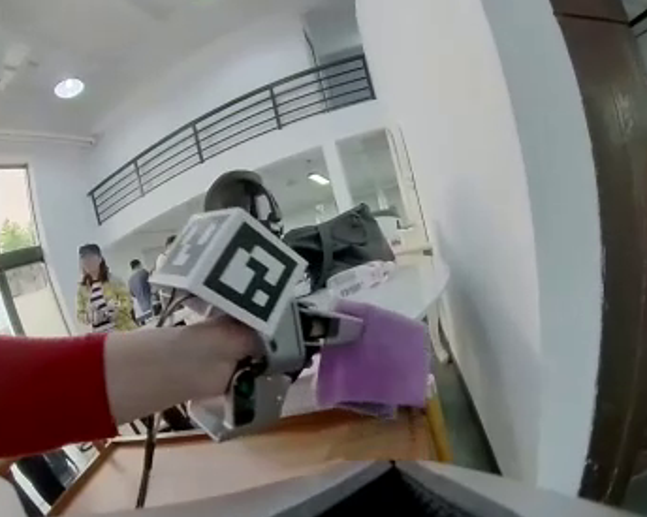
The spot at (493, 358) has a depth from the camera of 57.7 centimeters.
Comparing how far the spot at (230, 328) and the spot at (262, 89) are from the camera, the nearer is the spot at (230, 328).
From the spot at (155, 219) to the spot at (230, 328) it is 574.5 centimeters.
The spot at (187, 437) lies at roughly 42.0 centimeters from the camera.
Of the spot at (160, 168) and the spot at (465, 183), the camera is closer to the spot at (465, 183).
